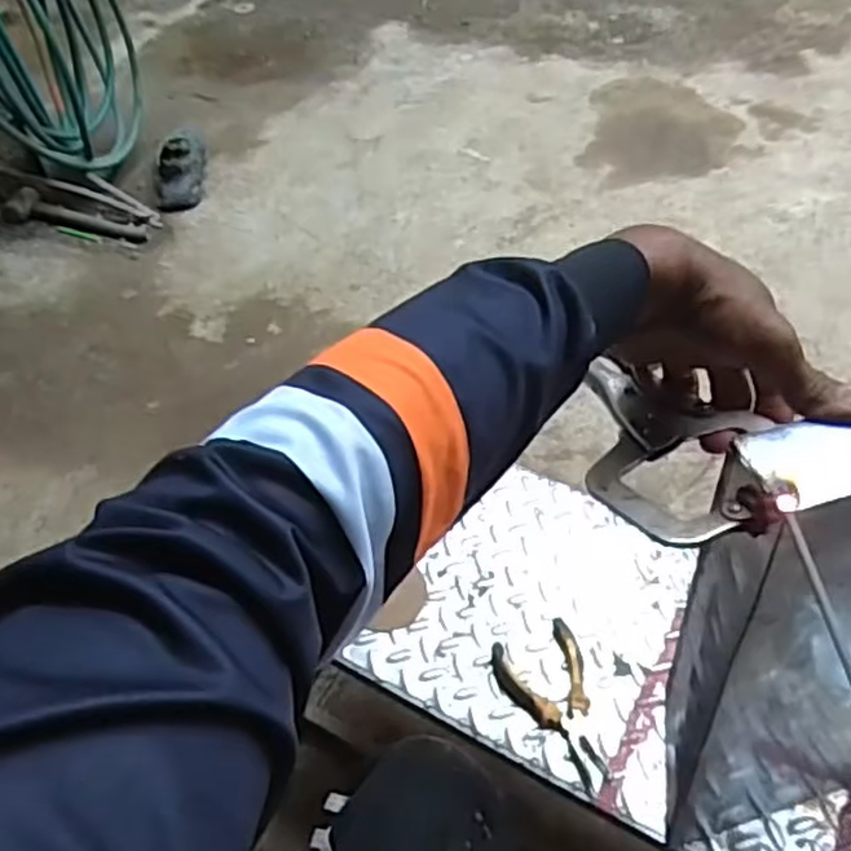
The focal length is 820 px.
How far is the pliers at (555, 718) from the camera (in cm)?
75.5
